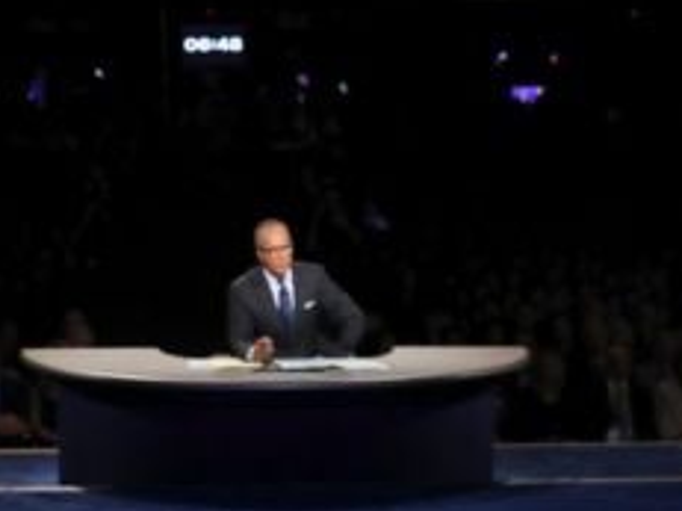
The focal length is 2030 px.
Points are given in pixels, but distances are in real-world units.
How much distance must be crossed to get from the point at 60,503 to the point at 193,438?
1.60ft

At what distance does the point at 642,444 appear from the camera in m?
7.54

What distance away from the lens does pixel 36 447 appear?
798 centimetres

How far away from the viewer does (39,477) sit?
22.7ft

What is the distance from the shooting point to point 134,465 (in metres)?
6.60

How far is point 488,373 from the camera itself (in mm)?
6664

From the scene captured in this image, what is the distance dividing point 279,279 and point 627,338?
92.5 inches

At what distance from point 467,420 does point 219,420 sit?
816 mm

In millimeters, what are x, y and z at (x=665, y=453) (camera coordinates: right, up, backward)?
(1171, -714, -7292)

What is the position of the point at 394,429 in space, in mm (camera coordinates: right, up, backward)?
(174, -570, -6623)

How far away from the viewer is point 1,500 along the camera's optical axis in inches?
252

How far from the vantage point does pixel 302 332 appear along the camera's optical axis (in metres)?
7.23

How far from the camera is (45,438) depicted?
26.6 feet

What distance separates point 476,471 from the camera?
672cm

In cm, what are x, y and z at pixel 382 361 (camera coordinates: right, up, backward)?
(14, -36, -693)
